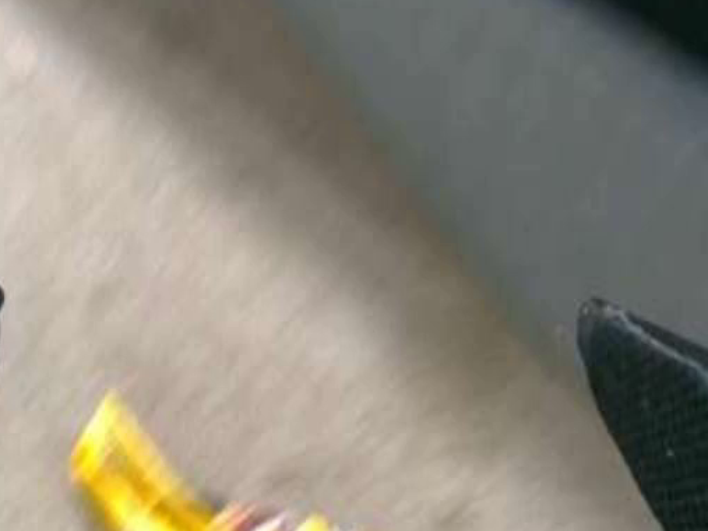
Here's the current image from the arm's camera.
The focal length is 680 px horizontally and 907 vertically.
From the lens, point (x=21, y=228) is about 0.464m away.
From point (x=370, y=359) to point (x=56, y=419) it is 0.200m.
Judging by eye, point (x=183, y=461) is 0.388m from the camera.
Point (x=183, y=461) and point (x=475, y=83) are 0.283m apart.
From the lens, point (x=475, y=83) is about 0.510m away.
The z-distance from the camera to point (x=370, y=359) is 0.453m.
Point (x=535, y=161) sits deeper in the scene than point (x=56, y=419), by 0.101m.
